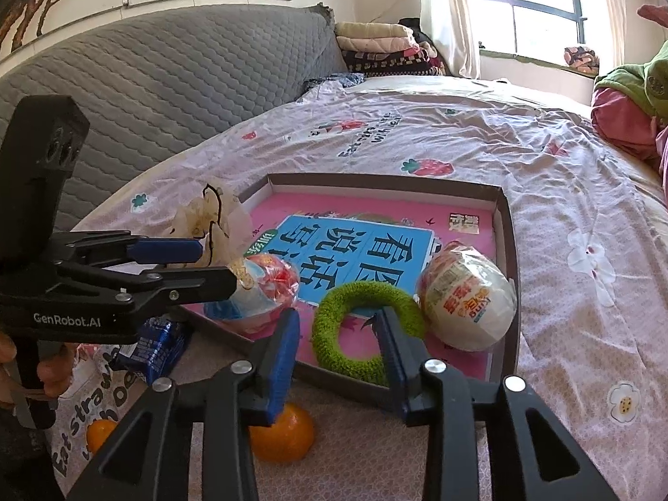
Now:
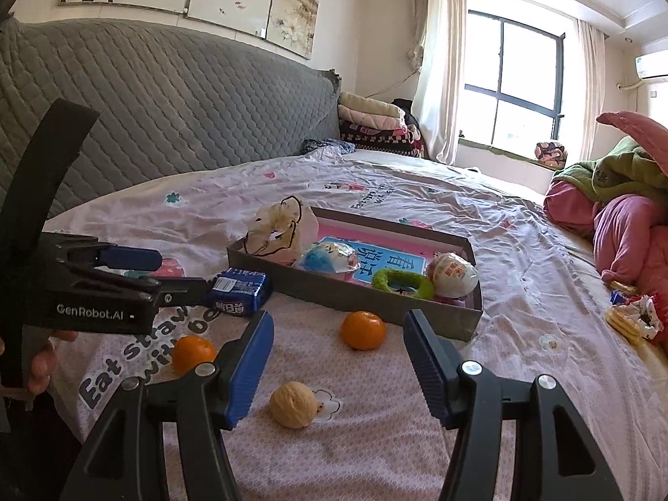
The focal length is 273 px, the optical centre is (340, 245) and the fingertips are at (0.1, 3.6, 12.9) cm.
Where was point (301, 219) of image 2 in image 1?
[222, 217]
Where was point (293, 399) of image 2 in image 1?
out of view
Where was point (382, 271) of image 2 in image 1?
[335, 296]
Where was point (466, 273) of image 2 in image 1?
[488, 305]
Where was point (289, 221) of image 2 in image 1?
[209, 222]
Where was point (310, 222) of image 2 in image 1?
[239, 216]
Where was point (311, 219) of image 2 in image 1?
[241, 211]
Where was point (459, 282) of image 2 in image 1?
[472, 326]
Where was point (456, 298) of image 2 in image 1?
[473, 351]
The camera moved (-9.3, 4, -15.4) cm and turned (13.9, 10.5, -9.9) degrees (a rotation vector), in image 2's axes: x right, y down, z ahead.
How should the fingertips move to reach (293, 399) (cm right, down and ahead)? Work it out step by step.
Same point in image 1: out of view, so can't triangulate
Depth ≈ 15.7 cm
Right of the camera ≈ -3.1 cm
Down from the camera ≈ 10.2 cm
Offset = (right, down, depth) − fingertips = (-3.1, 10.2, 15.7) − (0.1, 3.6, 12.9) = (-3.2, 6.6, 2.8) cm
Would closing now pinch that exact spot? no
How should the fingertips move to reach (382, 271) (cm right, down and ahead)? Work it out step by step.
Same point in image 1: (335, 296)
Lens distortion: small
Without the rotation = (335, 296) rotated by (-13.9, -10.5, 9.9) degrees = (266, 365)
Disparity in x = 266 − 382 = -116 px
Pixels from centre = 266 − 340 = -74 px
Depth = (focal length × move right − pixels from centre × move ahead) / disparity = (273 × (-9.3) − (-74) × (-15.4)) / (-116) = (-2538.9 − 1139.6) / (-116) = -3678.5 / (-116) = 31.7 cm
Right of the camera = (x − centre x) × depth / focal length = (382 − 340) × 31.7 / 273 = 4.9 cm
Down from the camera = (y − centre y) × depth / focal length = (271 − 245) × 31.7 / 273 = 3.0 cm
Offset = (right, down, depth) − fingertips = (4.9, 3.0, 31.7) − (0.1, 3.6, 12.9) = (4.8, -0.6, 18.8) cm
Would closing now pinch that exact spot? no
